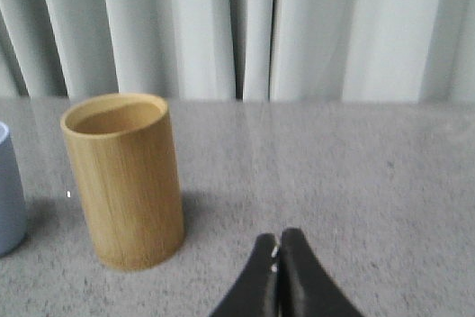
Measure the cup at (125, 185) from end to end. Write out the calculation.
Physical span ≈ 14.9 cm
Edges: (111, 94), (138, 269)
Span in pixels = √((138 − 111)² + (269 − 94)²) = 177 px
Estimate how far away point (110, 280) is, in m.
0.365
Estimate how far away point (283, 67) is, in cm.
67.5
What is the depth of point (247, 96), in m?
0.705
